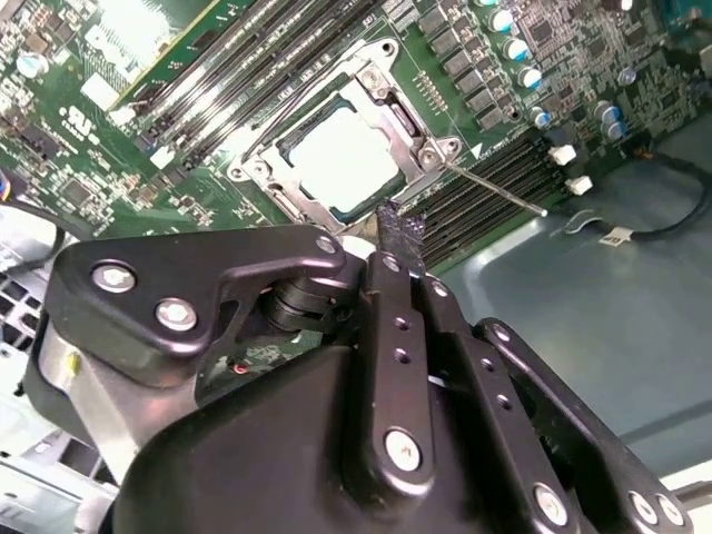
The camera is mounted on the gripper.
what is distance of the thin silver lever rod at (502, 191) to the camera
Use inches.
8.8 inches
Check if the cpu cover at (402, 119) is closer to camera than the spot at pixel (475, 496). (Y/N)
N
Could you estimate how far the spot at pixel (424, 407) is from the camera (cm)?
7.2 centimeters
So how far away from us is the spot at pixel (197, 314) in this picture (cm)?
7.3 centimeters
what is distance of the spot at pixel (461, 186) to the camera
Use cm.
23.0 centimeters
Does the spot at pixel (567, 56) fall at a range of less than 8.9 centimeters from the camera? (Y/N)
N
